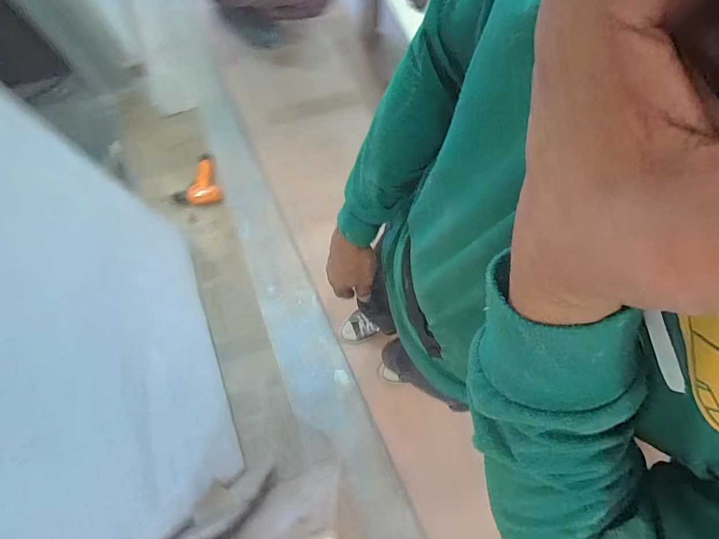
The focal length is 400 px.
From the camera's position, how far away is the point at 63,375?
848 mm

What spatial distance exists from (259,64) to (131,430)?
59.88 inches

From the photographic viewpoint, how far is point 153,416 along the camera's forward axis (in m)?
0.951

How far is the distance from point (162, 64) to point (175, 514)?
166.4 centimetres

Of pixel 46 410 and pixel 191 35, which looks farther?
pixel 191 35

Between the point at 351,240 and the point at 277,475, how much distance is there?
1.060 meters

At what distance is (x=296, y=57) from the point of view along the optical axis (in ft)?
5.747

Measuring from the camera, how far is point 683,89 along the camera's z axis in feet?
0.254

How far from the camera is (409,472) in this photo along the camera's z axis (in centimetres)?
133.9

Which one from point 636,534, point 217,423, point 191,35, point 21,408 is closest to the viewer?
point 636,534

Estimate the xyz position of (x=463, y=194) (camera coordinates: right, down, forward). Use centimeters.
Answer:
(7.7, -5.6, 29.3)

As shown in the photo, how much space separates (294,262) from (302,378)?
1.428 ft

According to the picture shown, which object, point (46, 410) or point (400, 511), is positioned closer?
point (46, 410)

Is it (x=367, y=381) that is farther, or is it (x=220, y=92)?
(x=220, y=92)

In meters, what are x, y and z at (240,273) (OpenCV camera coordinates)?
(-0.467, 0.015, 1.555)

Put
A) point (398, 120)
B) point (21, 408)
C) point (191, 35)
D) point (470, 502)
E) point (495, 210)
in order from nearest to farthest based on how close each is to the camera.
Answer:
1. point (495, 210)
2. point (398, 120)
3. point (21, 408)
4. point (470, 502)
5. point (191, 35)

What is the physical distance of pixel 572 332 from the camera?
0.149 m

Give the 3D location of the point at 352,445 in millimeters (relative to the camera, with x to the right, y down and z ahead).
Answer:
(-25, 603, 1355)

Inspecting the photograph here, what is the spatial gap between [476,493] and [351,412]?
48.7 centimetres

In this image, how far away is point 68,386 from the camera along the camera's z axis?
0.847 m

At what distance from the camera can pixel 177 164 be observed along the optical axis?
173.8 cm

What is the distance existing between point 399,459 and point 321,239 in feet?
2.778

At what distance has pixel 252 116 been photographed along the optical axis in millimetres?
1784
